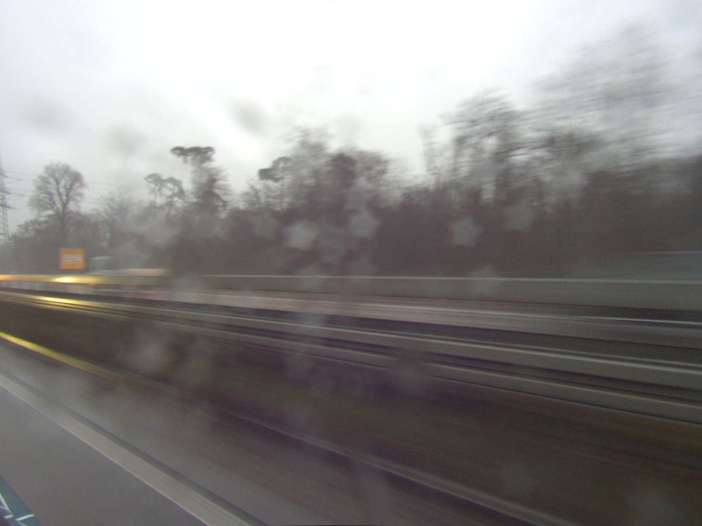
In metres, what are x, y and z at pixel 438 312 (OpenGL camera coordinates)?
(0.79, -0.44, -4.02)

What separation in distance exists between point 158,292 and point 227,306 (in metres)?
1.59

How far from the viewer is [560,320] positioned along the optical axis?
3.37 meters

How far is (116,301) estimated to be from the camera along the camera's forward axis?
8502 millimetres

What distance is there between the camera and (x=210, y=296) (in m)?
6.22

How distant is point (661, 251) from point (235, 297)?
480 centimetres

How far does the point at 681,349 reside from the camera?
3029 mm

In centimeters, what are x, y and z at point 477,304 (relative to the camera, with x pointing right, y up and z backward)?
(105, -34, -369)

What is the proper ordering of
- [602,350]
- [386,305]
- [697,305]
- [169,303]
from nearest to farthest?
[697,305], [602,350], [386,305], [169,303]

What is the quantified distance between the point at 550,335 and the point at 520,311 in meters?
0.59

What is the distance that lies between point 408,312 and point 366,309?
42cm

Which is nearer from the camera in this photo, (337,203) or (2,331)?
(2,331)

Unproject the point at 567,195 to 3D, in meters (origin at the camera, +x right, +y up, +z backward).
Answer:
(27.08, 8.26, -55.59)

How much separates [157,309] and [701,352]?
729cm

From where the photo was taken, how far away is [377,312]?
4363 mm

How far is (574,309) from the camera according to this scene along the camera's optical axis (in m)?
3.22

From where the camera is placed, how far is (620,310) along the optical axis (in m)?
3.05

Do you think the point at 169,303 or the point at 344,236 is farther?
the point at 169,303

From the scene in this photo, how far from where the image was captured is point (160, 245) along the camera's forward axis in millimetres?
55885

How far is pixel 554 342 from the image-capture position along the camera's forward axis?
354 cm

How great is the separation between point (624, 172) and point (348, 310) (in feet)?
98.2

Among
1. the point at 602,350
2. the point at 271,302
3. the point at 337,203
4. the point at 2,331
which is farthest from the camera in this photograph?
the point at 337,203

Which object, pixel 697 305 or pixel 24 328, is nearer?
pixel 697 305
